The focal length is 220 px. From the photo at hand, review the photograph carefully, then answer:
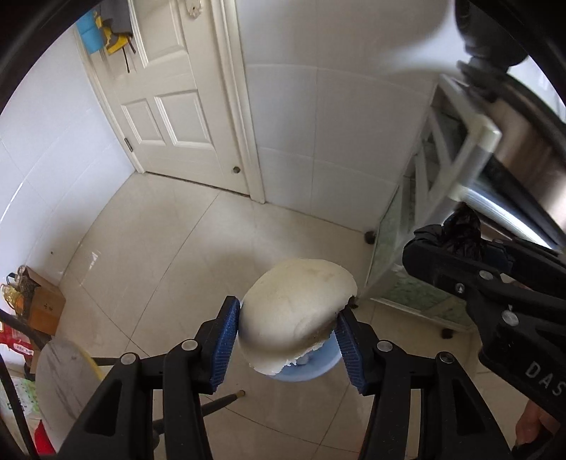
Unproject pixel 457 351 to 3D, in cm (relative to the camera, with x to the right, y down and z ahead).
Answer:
(63.4, 39.2, 59.6)

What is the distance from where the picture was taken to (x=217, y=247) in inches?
34.17

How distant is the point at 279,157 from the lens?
0.73 metres

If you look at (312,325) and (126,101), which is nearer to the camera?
(312,325)

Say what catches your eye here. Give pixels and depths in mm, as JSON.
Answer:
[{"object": "white bun", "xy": [295, 311], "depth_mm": 113}]

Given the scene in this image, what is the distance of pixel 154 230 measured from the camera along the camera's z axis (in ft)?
3.07

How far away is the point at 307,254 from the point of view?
2.733ft

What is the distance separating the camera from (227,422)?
21.28 inches

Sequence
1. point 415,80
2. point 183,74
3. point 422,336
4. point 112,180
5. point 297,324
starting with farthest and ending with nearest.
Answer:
1. point 112,180
2. point 422,336
3. point 183,74
4. point 415,80
5. point 297,324

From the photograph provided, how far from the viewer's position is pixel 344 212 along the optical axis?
2.764 feet

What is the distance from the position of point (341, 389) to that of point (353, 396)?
48mm

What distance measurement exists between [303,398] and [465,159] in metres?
0.71

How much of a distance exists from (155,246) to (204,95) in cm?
66.3

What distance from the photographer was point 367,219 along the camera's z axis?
2.698ft

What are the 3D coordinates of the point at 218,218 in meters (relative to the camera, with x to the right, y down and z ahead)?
(-0.296, -0.117, 0.942)

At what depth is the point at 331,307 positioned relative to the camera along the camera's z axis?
11.7 cm

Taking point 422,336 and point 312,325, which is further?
point 422,336

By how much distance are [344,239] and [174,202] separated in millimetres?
818
